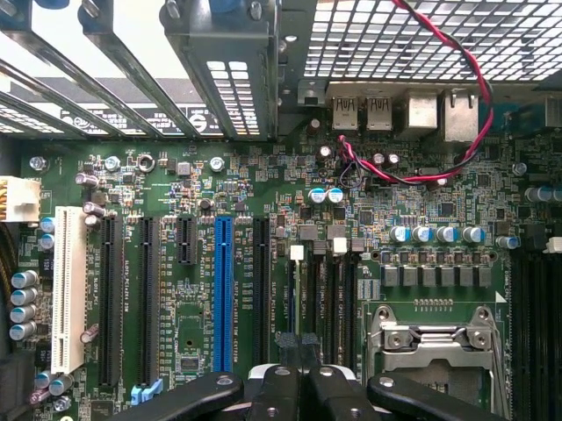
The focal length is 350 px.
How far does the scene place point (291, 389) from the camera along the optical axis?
95 mm

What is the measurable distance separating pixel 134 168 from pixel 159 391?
0.123m

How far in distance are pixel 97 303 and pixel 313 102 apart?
0.521 ft

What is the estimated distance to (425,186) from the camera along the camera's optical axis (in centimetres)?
19.4

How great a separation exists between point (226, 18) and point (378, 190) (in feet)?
0.437

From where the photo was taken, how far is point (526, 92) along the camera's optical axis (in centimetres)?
16.8

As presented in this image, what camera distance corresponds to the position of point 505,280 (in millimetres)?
192

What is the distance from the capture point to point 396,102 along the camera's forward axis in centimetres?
17.7

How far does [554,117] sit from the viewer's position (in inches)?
6.79

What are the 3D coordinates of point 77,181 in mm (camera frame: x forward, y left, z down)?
(181, 107, -17)

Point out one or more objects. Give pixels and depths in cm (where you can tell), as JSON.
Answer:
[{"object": "red-black wire", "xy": [474, 149]}, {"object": "processor socket", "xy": [431, 337], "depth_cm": 18.6}]

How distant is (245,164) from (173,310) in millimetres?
90

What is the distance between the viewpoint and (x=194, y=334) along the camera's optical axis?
0.622ft

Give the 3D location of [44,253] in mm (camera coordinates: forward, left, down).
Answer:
(186, 128, 21)

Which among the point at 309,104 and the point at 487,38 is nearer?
the point at 487,38

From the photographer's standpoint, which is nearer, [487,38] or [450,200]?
[487,38]

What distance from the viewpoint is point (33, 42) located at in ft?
0.300

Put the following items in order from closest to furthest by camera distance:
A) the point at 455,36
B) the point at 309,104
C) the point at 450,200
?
the point at 455,36, the point at 309,104, the point at 450,200
